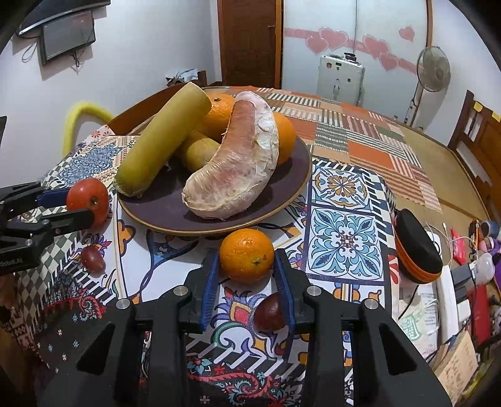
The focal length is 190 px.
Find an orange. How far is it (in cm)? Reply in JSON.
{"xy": [246, 252], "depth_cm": 10.7}
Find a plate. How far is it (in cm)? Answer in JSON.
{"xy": [160, 209], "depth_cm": 14.7}
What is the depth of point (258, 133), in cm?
12.8
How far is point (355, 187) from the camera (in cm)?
18.1
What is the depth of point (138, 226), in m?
0.156
